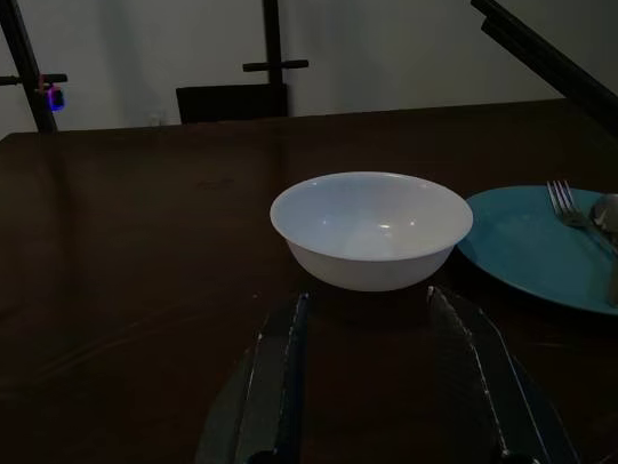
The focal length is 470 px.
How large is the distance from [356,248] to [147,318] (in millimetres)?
167

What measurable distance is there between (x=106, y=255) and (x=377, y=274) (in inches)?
9.43

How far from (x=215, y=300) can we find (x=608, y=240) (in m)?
0.319

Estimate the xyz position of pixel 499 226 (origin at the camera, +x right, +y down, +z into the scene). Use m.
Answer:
(0.167, -0.004, 0.403)

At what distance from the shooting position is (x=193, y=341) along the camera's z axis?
11.74 inches

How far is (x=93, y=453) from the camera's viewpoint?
22.6 cm

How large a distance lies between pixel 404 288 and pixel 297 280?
0.079 m

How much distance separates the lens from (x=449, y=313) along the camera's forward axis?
0.312 ft

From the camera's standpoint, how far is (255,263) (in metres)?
0.374

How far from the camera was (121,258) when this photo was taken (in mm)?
394

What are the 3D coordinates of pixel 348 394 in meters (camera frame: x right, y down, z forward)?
(0.022, 0.090, 0.253)

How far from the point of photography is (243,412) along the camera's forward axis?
0.071m

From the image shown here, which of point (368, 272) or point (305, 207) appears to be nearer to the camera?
point (368, 272)

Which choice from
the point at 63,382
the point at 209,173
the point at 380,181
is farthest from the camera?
the point at 209,173

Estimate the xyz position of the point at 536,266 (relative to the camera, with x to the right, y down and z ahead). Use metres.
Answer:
(0.174, 0.027, 0.350)

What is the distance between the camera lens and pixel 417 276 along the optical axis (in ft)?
1.010

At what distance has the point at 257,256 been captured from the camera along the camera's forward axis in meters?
0.382

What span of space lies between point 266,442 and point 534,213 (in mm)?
420

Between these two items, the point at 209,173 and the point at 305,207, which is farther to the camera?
the point at 209,173

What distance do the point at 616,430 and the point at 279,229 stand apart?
0.224m

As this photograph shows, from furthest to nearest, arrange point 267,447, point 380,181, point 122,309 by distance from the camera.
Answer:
point 380,181 > point 122,309 > point 267,447

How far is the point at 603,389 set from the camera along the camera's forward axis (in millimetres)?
248

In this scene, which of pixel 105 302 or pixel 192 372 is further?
pixel 105 302
